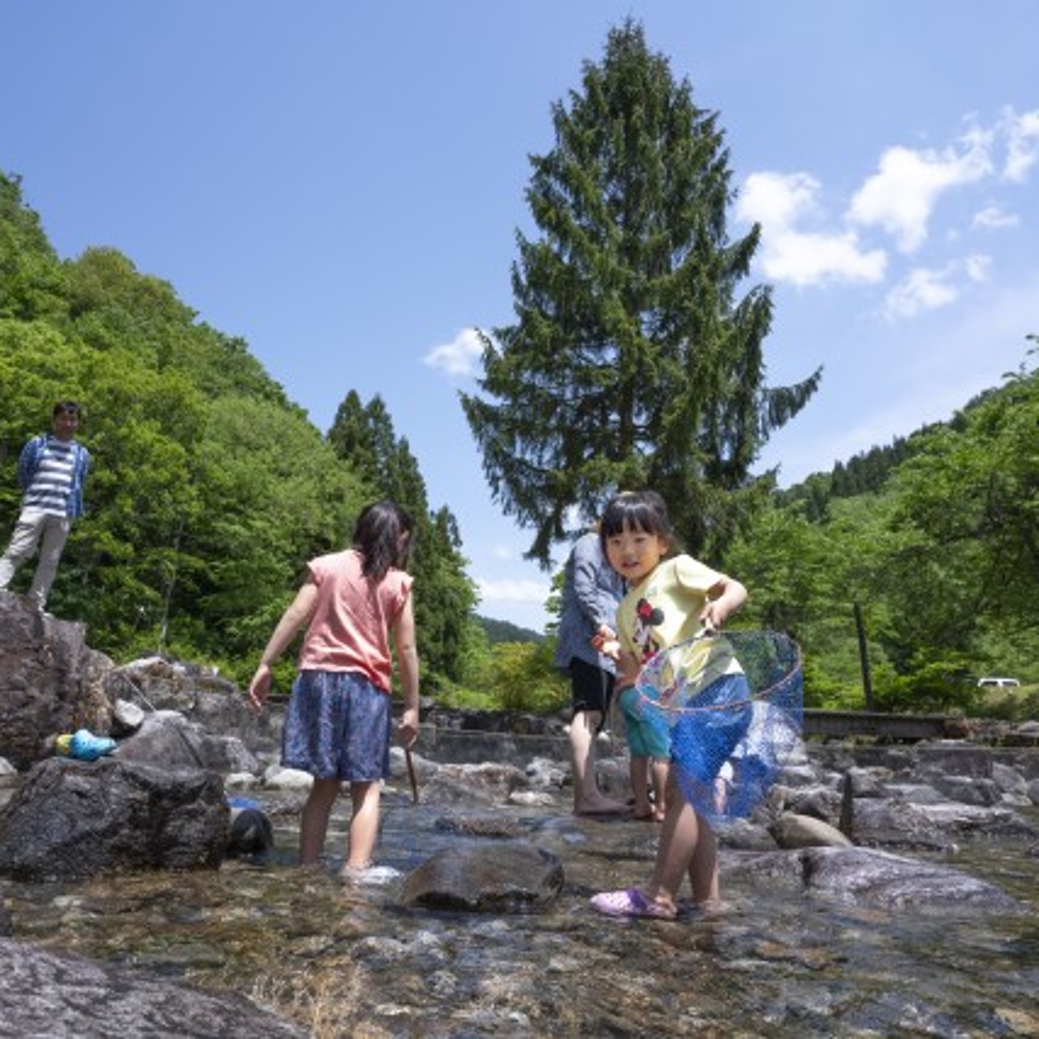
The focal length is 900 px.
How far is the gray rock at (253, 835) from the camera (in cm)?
497.1
